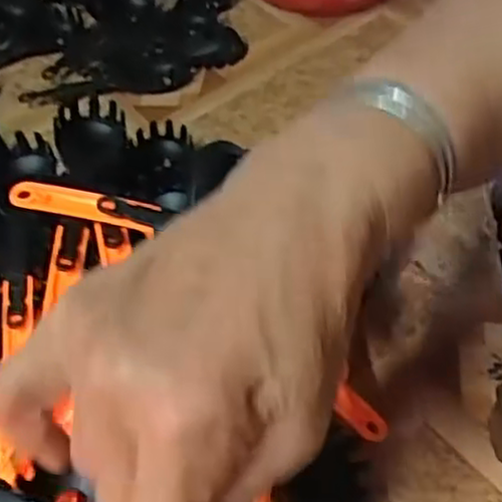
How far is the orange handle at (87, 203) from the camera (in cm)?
36.2
